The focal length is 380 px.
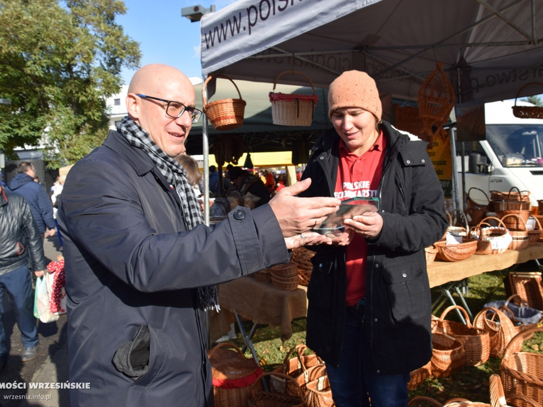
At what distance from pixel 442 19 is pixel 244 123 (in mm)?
2590

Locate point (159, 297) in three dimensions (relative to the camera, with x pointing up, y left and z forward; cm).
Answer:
(-27, 33, 111)

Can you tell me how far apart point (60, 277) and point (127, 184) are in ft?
4.01

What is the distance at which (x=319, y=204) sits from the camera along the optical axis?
0.99 meters

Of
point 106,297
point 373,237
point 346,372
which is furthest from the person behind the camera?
point 346,372

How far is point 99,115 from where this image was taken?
69.1 ft

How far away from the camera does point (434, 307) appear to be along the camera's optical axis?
4448 millimetres

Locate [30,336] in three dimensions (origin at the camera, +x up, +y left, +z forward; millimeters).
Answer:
(-1395, 2534, 3978)

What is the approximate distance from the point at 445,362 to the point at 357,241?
2098mm

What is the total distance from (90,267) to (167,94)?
1.93 ft

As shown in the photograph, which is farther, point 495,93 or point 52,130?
point 52,130

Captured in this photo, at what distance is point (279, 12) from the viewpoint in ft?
8.31

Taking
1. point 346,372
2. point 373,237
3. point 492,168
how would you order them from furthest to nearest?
point 492,168 → point 346,372 → point 373,237

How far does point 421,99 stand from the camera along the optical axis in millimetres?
4130

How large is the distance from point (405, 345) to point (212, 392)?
0.82 metres

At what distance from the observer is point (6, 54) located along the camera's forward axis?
18636mm

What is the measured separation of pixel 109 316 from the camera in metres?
1.06

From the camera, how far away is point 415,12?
4.12 m

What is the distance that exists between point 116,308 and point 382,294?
1.06 metres

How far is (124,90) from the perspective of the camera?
154 ft

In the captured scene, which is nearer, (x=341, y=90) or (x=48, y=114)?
(x=341, y=90)

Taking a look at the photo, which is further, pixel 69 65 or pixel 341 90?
pixel 69 65

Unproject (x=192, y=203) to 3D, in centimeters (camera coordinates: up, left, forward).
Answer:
(0, 29, 139)
